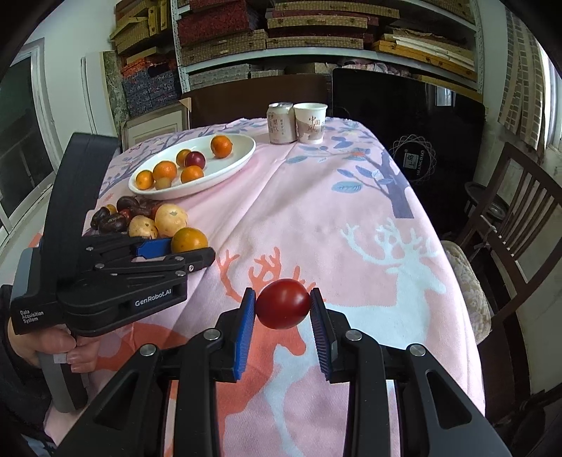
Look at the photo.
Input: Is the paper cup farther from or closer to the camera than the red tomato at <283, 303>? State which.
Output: farther
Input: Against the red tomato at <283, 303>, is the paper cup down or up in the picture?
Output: up
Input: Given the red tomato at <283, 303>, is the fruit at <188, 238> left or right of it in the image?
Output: left
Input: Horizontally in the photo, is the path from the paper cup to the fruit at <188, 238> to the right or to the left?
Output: left
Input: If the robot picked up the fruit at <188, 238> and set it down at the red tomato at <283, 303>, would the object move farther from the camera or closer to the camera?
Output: closer
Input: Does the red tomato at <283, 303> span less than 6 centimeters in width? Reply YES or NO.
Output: YES
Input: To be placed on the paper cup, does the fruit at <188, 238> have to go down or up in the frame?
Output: up
